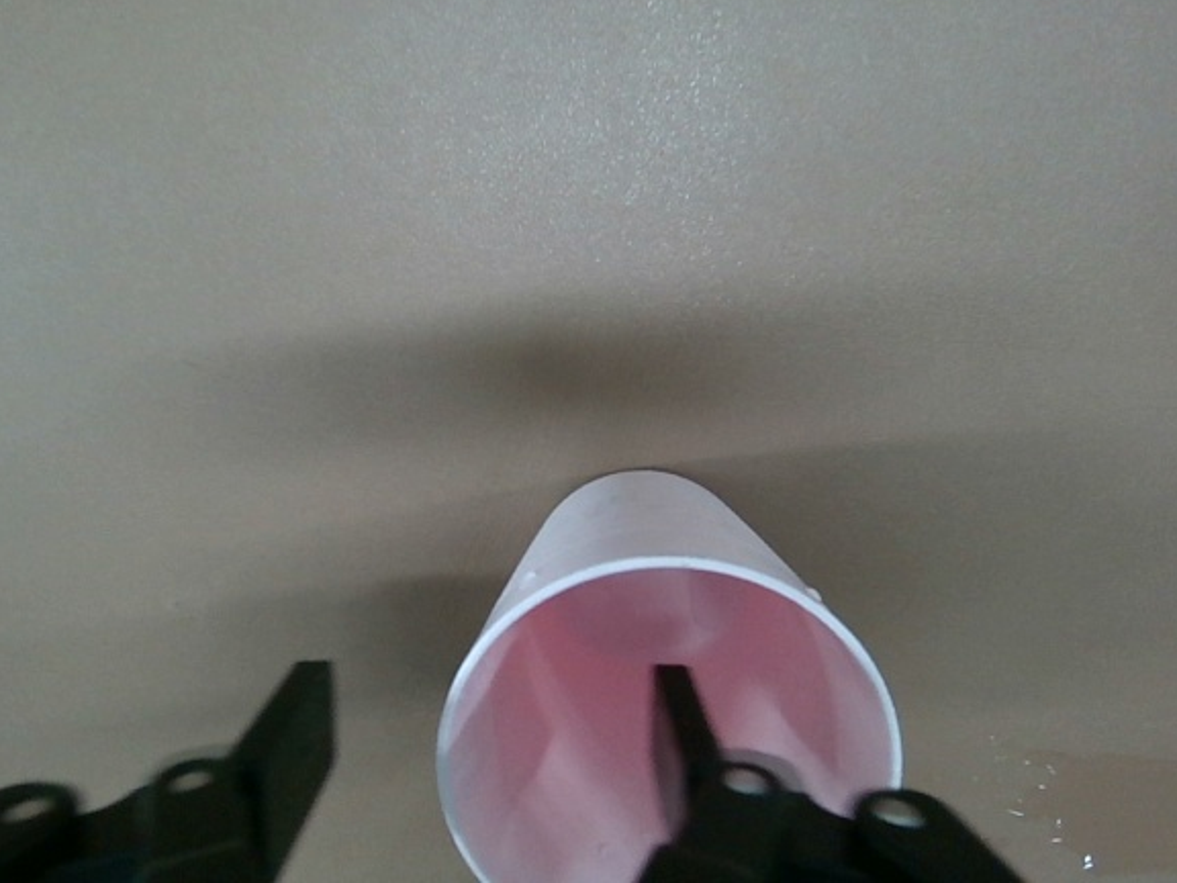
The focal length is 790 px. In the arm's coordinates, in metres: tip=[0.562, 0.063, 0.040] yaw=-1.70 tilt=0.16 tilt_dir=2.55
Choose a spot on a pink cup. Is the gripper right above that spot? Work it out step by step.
Pink cup: at (587, 720)
Spot straight below the gripper: (492, 700)
Offset right in the image ≈ 0.019 m
Offset up in the image ≈ -0.018 m
Image right, in the arm's axes = (cos(yaw), sin(yaw)) = (cos(-1.70), sin(-1.70)) = (-0.129, -0.992)
Image up, in the arm's axes = (-sin(yaw), cos(yaw)) = (0.992, -0.129)
Move = offset right × image right + offset up × image up = 0.019 × (-0.129, -0.992) + (-0.018) × (0.992, -0.129) = (-0.020, -0.017) m
Target = tip + move = (0.562, 0.063) + (-0.020, -0.017) = (0.542, 0.046) m
Distance to move = √((-0.020)² + (-0.017)²) = 0.026 m
Lined up (within 0.02 m)? 0.026 ≥ 0.02, so no
